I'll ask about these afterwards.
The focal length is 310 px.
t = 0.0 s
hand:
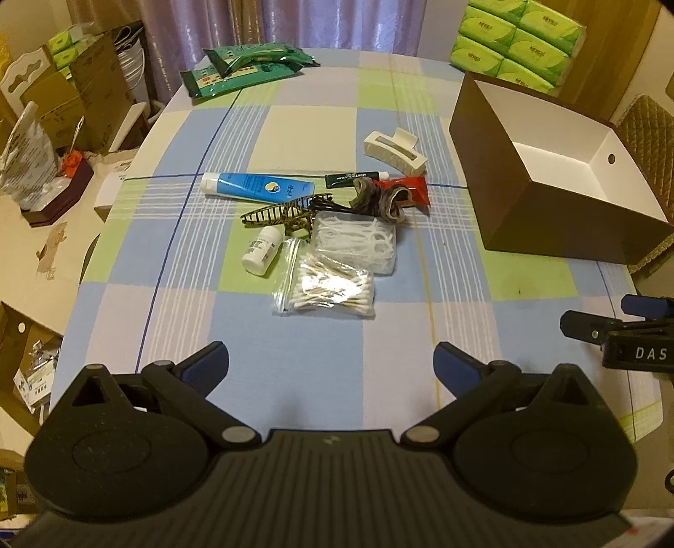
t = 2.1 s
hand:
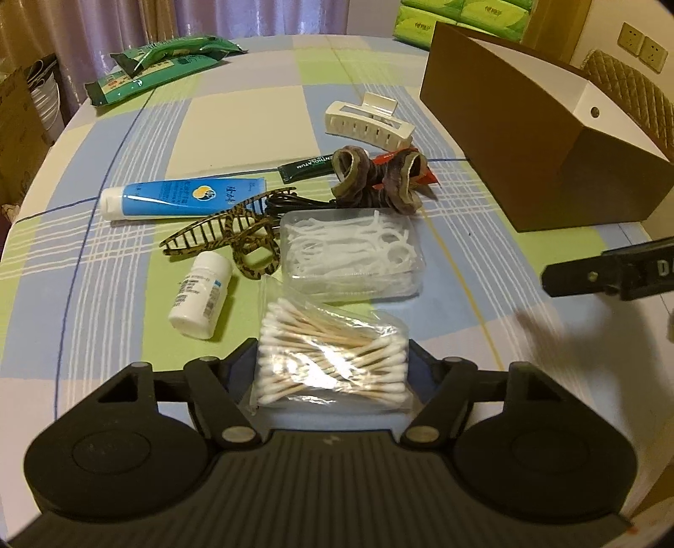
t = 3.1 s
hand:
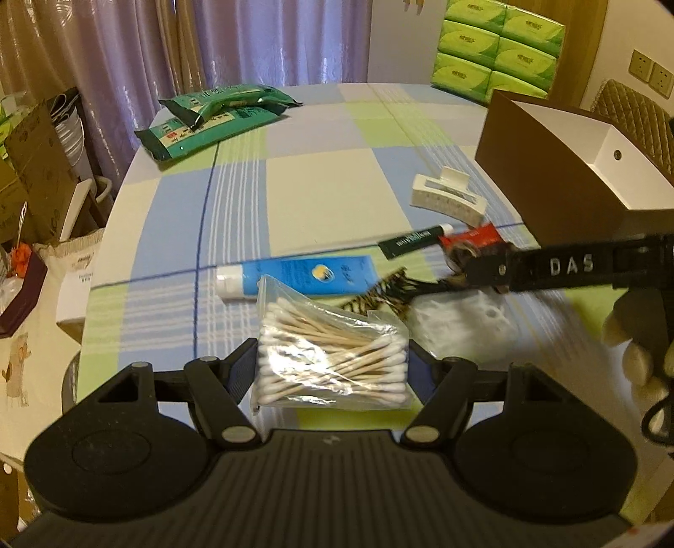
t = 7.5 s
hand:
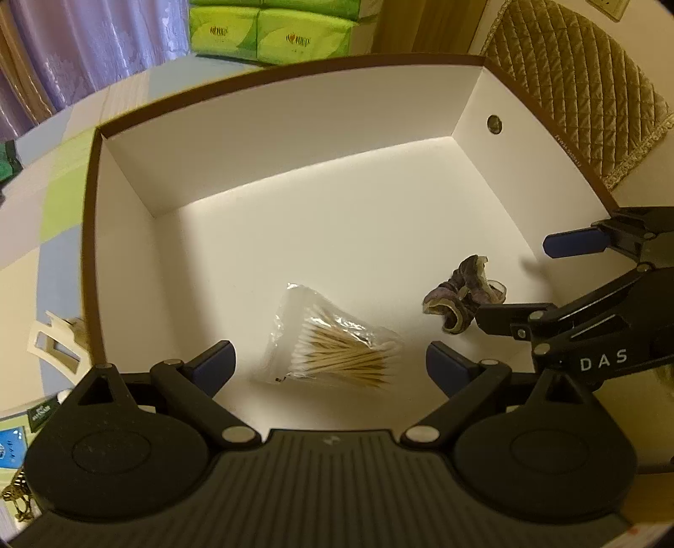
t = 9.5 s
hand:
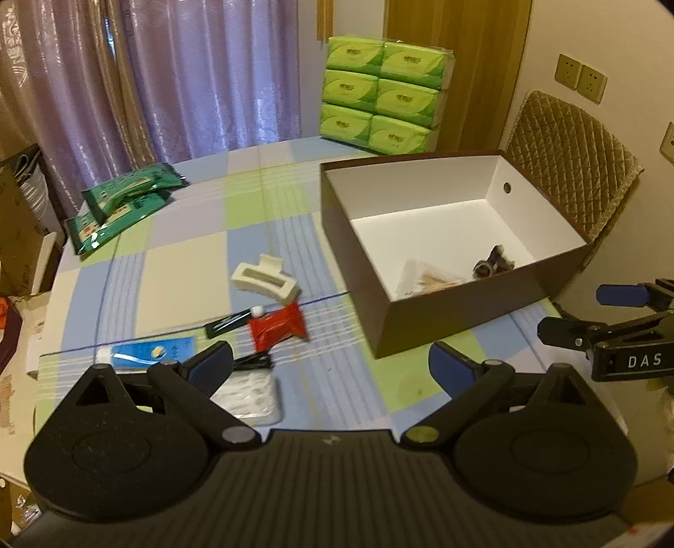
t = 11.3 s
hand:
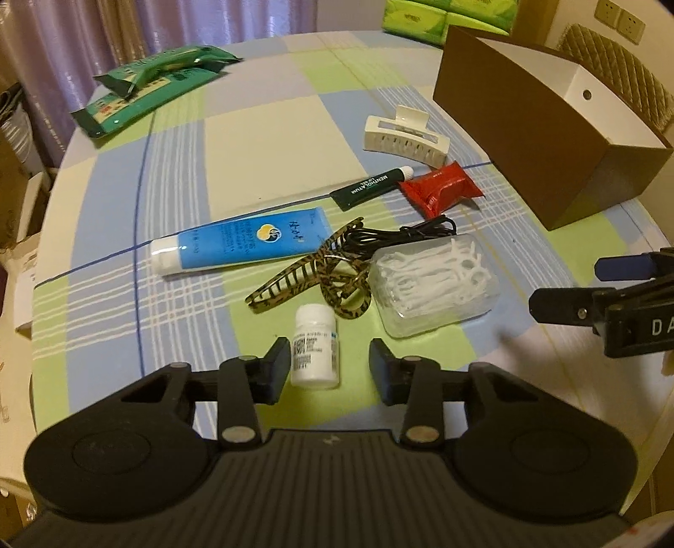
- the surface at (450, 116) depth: 35.4 centimeters.
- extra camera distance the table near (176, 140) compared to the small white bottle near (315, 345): 13.2 centimeters.
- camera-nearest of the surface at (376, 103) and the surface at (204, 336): The surface at (204, 336).
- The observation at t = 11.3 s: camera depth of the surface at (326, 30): 110.4 centimeters.
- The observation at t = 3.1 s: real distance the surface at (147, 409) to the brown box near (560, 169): 37.5 centimeters.
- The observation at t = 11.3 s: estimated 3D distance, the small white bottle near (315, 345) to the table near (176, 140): 28.5 centimeters.
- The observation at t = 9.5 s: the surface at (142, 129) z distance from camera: 113.5 centimeters.
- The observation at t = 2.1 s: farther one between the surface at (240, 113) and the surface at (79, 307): The surface at (240, 113).
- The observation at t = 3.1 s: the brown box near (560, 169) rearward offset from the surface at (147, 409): 19.5 centimeters.
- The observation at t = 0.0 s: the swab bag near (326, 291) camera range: 29.0 centimeters.
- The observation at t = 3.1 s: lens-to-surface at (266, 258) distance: 29.0 centimeters.
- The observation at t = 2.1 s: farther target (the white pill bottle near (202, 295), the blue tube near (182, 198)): The blue tube.
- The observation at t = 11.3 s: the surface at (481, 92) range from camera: 28.4 centimeters.
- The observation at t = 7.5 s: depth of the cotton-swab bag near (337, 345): 20.7 centimeters.
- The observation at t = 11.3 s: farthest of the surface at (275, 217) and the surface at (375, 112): The surface at (375, 112).
